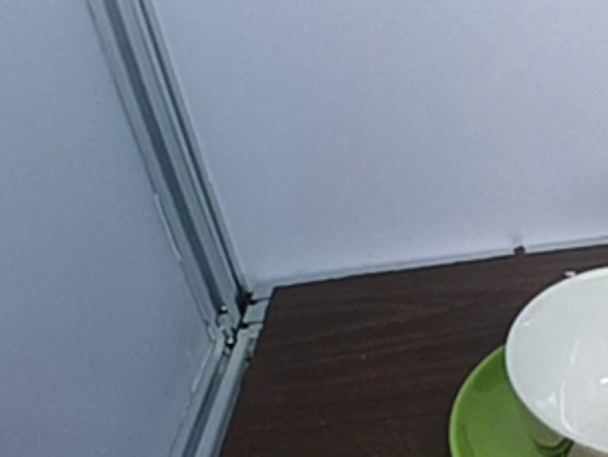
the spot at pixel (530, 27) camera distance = 413 millimeters
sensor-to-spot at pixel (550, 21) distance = 408 millimeters
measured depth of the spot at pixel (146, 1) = 441 millimeters
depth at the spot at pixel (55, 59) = 372 millimeters
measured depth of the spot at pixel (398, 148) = 465 millimeters
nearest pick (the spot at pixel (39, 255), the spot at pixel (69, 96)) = The spot at pixel (39, 255)
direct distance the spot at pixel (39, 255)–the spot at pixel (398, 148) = 250 millimeters
